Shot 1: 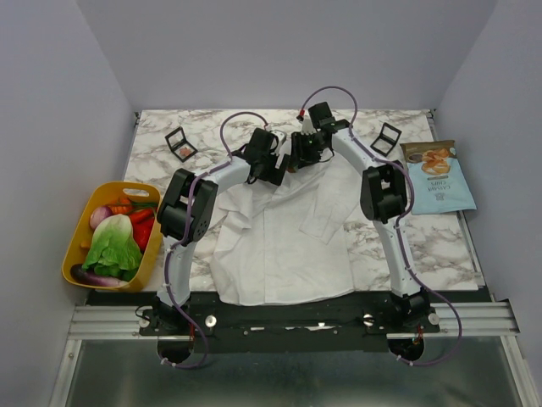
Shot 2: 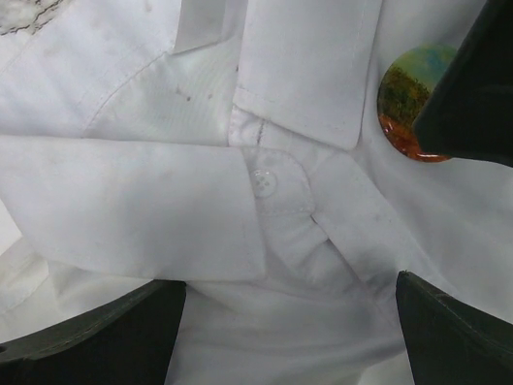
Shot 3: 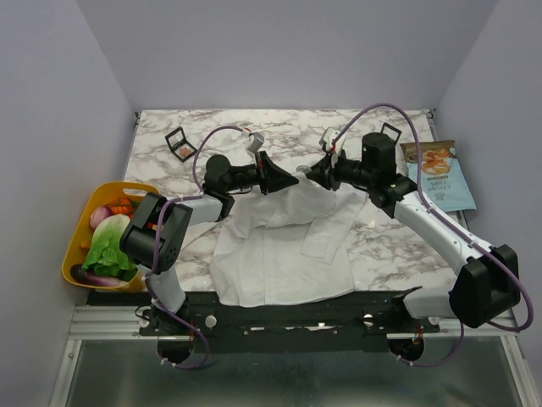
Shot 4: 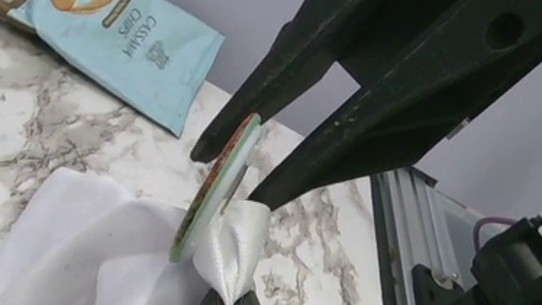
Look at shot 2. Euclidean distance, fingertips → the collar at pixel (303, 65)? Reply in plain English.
I'd put it at 8.4cm.
